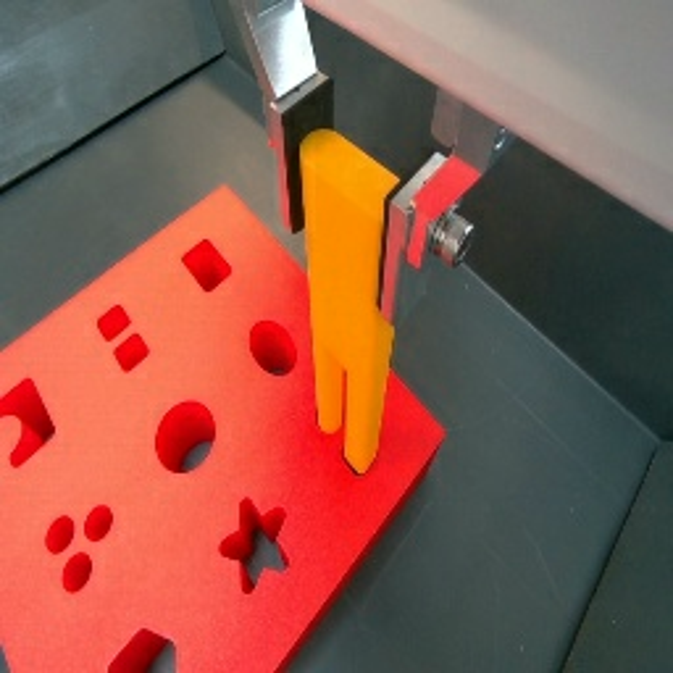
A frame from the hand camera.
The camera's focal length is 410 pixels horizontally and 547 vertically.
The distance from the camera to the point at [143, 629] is 200 millimeters.
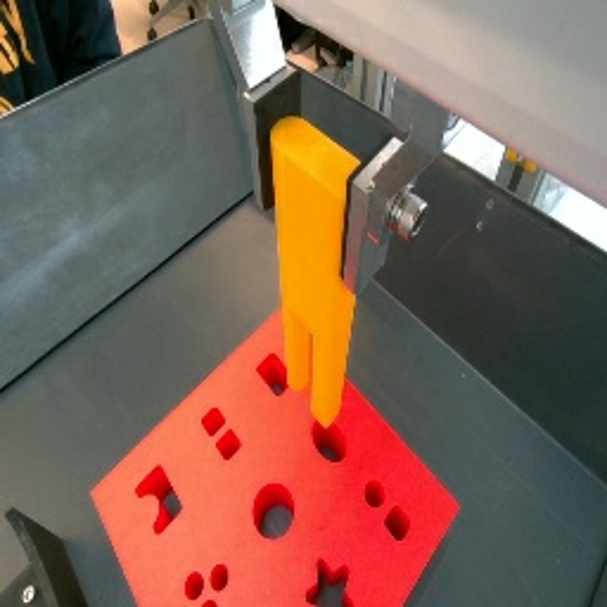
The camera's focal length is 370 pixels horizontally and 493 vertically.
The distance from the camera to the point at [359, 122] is 431 millimeters.
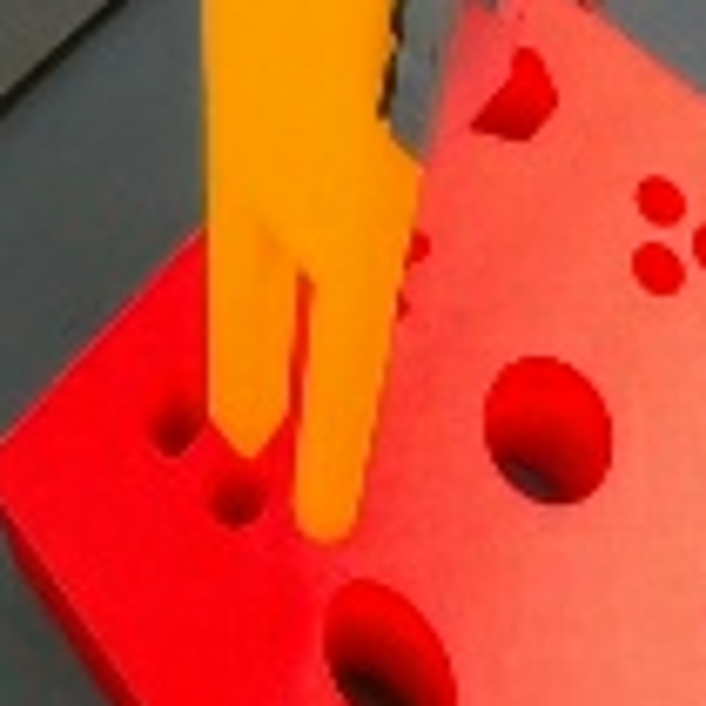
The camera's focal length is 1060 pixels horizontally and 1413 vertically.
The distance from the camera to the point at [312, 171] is 159 millimeters.
